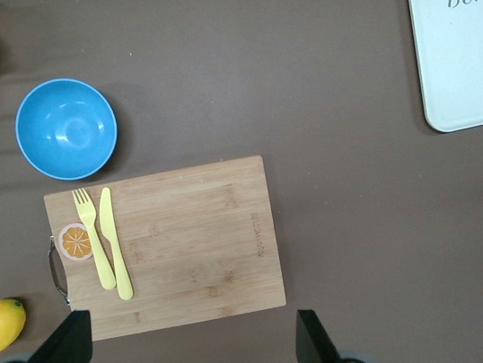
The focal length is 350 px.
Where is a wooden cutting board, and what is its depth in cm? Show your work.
Location: (197, 234)
Endpoints: (65, 268), (273, 230)
Size in pixels = √((273 - 65)² + (268 - 230)²) = 211 px
Physical size ≈ 32.0 cm
Depth = focal length × physical size / size in pixels = 350 × 32.0 / 211 = 53.1 cm
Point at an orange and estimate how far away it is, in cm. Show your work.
Location: (74, 245)
Endpoints: (68, 225), (80, 260)
Size in pixels = √((80 - 68)² + (260 - 225)²) = 37 px
Physical size ≈ 5.5 cm
Depth = focal length × physical size / size in pixels = 350 × 5.5 / 37 = 52.0 cm
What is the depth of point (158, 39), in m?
0.51
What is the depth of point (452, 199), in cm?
54.5
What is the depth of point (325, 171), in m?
0.54
